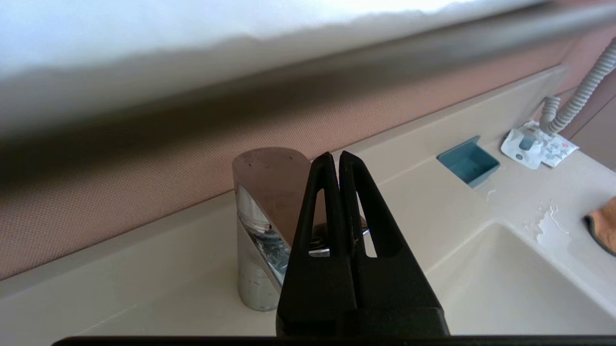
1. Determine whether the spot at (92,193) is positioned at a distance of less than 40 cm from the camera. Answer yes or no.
Yes
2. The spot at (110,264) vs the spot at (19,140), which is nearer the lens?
The spot at (19,140)
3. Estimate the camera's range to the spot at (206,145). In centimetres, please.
24.2 cm
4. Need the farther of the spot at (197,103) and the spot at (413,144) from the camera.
The spot at (413,144)
